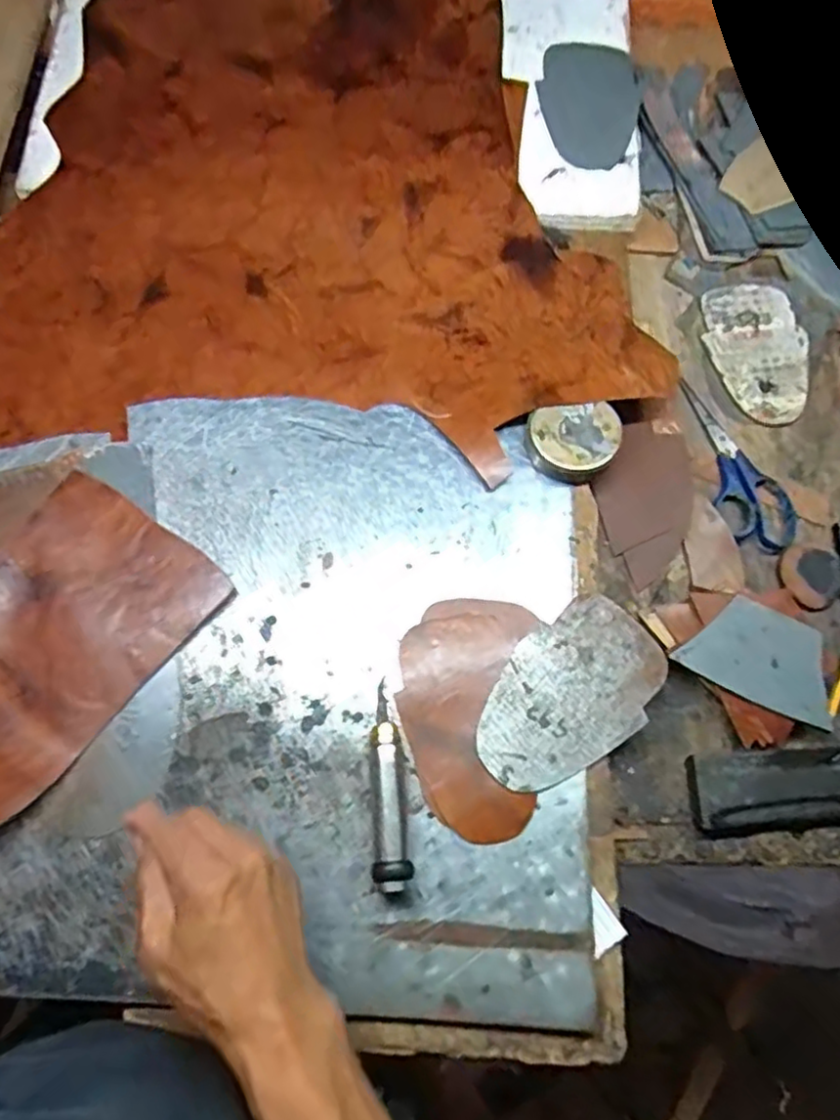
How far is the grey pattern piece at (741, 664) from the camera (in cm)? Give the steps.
Opposite edges: (670, 653), (833, 727)
Physical size parallel to the image plane ≈ 13.9 cm
Size in pixels = sqrt((833 - 670)^2 + (727 - 653)^2) = 179 px
Focal length ≈ 660 px
Depth = focal length * physical size / size in pixels = 660 * 13.9 / 179 = 51.3 cm
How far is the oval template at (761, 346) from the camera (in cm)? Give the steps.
Opposite edges: (723, 286), (794, 422)
Physical size parallel to the image plane ≈ 14.8 cm
Size in pixels = sqrt((794 - 723)^2 + (422 - 286)^2) = 153 px
Depth = focal length * physical size / size in pixels = 660 * 14.8 / 153 = 63.8 cm
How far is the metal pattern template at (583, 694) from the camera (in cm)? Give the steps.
Opposite edges: (480, 760), (650, 633)
Physical size parallel to the image plane ≈ 15.7 cm
Size in pixels = sqrt((650 - 480)^2 + (760 - 633)^2) = 212 px
Depth = focal length * physical size / size in pixels = 660 * 15.7 / 212 = 48.9 cm
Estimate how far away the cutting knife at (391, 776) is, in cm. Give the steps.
Opposite edges: (384, 683), (387, 896)
Physical size parallel to the image plane ≈ 14.7 cm
Size in pixels = sqrt((387 - 384)^2 + (896 - 683)^2) = 213 px
Depth = focal length * physical size / size in pixels = 660 * 14.7 / 213 = 45.5 cm
